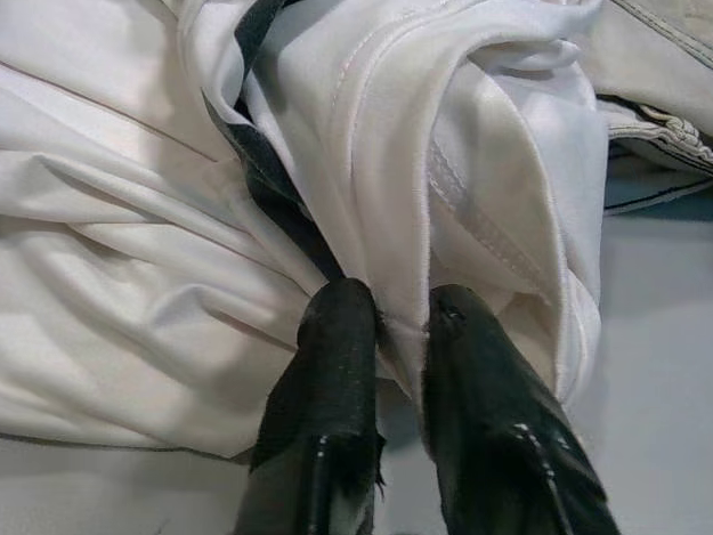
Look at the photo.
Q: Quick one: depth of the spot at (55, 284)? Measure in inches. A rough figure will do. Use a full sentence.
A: The range from the camera to the spot at (55, 284) is 5 in.
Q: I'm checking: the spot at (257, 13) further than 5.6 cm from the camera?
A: Yep.
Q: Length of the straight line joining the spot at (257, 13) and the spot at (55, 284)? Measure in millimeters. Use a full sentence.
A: As the crow flies, the spot at (257, 13) to the spot at (55, 284) is 89 mm.
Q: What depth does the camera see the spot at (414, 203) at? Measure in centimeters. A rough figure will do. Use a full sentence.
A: Measured from the camera, the spot at (414, 203) is 8 cm away.
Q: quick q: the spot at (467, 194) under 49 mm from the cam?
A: Nope.
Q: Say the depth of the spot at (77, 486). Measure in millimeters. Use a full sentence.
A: The depth of the spot at (77, 486) is 108 mm.
